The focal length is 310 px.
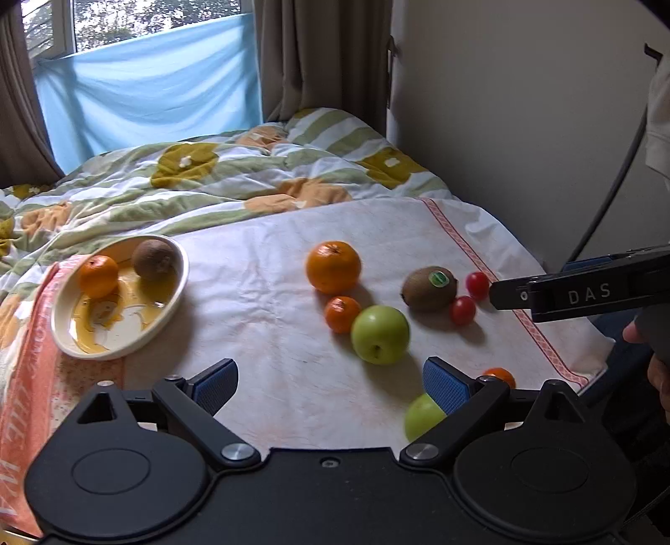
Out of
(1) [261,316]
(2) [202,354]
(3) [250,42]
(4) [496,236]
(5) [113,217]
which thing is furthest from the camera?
(3) [250,42]

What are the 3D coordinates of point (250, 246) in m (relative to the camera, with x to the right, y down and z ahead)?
(-0.107, -0.058, 0.403)

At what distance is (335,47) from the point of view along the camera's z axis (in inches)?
40.48

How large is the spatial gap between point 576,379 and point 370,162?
0.918m

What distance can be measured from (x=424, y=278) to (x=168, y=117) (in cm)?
151.0

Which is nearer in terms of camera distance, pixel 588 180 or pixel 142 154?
pixel 588 180

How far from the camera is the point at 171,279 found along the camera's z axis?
345 mm

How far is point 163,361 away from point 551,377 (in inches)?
16.31

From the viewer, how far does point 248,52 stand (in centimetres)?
113.1

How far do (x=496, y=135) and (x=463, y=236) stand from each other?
65.7cm

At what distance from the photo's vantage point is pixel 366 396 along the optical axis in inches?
10.49

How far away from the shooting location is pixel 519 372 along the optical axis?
281 mm

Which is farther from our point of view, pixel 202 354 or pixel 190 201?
pixel 190 201

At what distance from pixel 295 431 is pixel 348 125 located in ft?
3.653

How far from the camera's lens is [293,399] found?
0.859ft

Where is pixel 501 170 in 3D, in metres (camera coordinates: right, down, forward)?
(0.551, -0.387, 0.848)

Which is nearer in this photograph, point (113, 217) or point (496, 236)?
point (496, 236)

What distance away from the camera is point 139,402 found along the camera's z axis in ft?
0.269

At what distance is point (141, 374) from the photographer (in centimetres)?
26.5

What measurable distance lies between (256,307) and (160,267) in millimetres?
127

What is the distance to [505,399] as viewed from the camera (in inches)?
3.27

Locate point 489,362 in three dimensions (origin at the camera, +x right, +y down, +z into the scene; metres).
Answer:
(0.165, 0.075, 0.290)

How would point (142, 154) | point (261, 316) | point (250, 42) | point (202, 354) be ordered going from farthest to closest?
1. point (250, 42)
2. point (142, 154)
3. point (261, 316)
4. point (202, 354)
